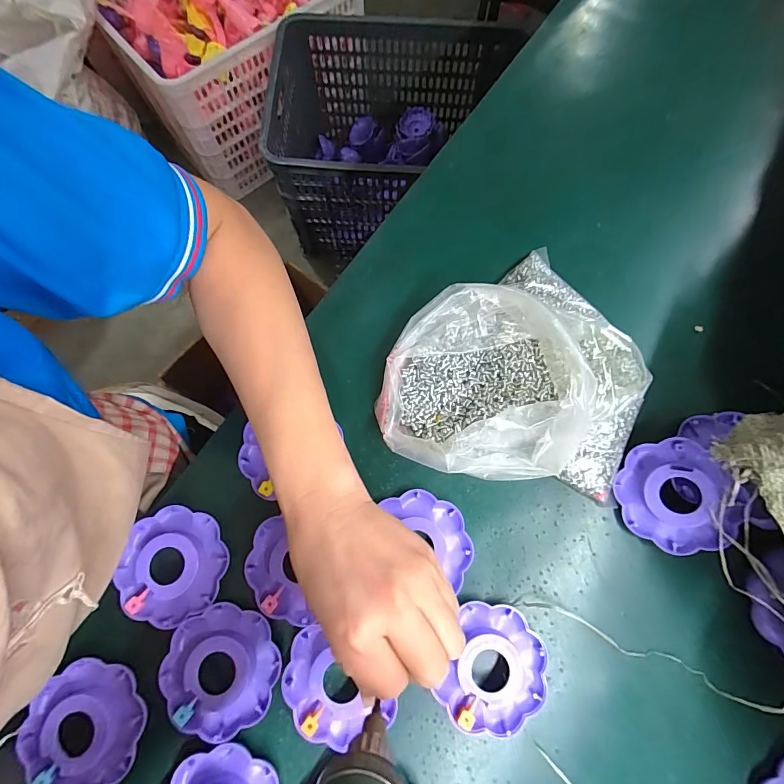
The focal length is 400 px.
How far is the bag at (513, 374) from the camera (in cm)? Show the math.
Edge pixels: (400, 333), (636, 420)
Actual size ≈ 21.0 cm
Apparent size = √((636 − 400)² + (420 − 333)²) = 252 px
Depth = focal length × actual size ÷ apparent size = 400 × 21.0 ÷ 252 = 33.3 cm
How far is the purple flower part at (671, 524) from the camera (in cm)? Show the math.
Edge pixels: (675, 436), (675, 556)
Actual size ≈ 9.4 cm
Apparent size = 556 − 436 = 120 px
Depth = focal length × actual size ÷ apparent size = 400 × 9.4 ÷ 120 = 31.3 cm
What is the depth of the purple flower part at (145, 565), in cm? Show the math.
Edge pixels: (199, 511), (155, 628)
Actual size ≈ 9.8 cm
Apparent size = √((199 − 155)² + (628 − 511)²) = 125 px
Depth = focal length × actual size ÷ apparent size = 400 × 9.8 ÷ 125 = 31.4 cm
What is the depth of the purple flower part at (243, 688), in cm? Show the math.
Edge pixels: (218, 602), (217, 744)
Actual size ≈ 10.5 cm
Apparent size = √((218 − 217)² + (744 − 602)²) = 142 px
Depth = focal length × actual size ÷ apparent size = 400 × 10.5 ÷ 142 = 29.6 cm
